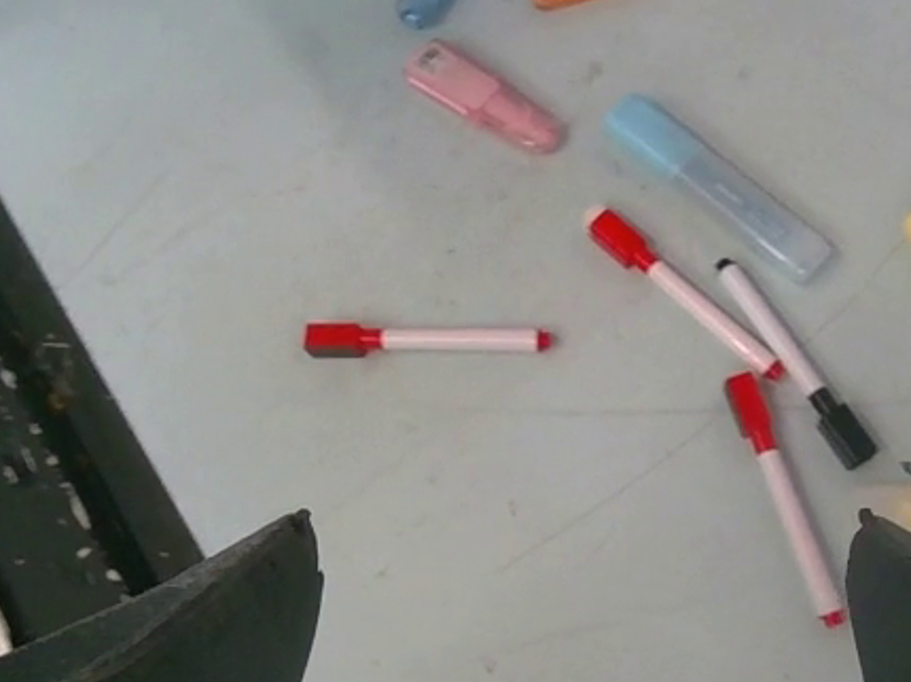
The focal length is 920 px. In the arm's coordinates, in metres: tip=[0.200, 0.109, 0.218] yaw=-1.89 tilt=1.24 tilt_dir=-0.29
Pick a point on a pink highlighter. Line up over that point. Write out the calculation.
Pink highlighter: at (443, 75)
Where the gripper would land: (633, 660)
Gap right in the picture ≈ -0.083 m
Gap up in the picture ≈ 0.266 m
Picture right, in the arm's axes = (cos(yaw), sin(yaw)) = (cos(-1.89), sin(-1.89)) = (-0.314, -0.949)
Picture up, in the arm's axes = (-sin(yaw), cos(yaw)) = (0.949, -0.314)
Move = gap right · picture right + gap up · picture up = -0.083 · (-0.314, -0.949) + 0.266 · (0.949, -0.314) = (0.278, -0.005) m
New position = tip + move = (0.200, 0.109) + (0.278, -0.005) = (0.478, 0.104) m
Length of the move = √(0.278² + (-0.005)²) = 0.278 m
Lined up before the move (within 0.02 m)? 0.278 ≥ 0.02, so no
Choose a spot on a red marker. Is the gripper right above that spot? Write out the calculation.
Red marker: at (331, 339)
Where the gripper would land: (633, 660)
Gap right in the picture ≈ -0.125 m
Gap up in the picture ≈ 0.133 m
Picture right, in the arm's axes = (cos(yaw), sin(yaw)) = (cos(-1.89), sin(-1.89)) = (-0.314, -0.949)
Picture up, in the arm's axes = (-sin(yaw), cos(yaw)) = (0.949, -0.314)
Move = gap right · picture right + gap up · picture up = -0.125 · (-0.314, -0.949) + 0.133 · (0.949, -0.314) = (0.165, 0.077) m
New position = tip + move = (0.200, 0.109) + (0.165, 0.077) = (0.365, 0.186) m
Length of the move = √(0.165² + 0.077²) = 0.182 m
Lined up (within 0.02 m)? 0.182 ≥ 0.02, so no
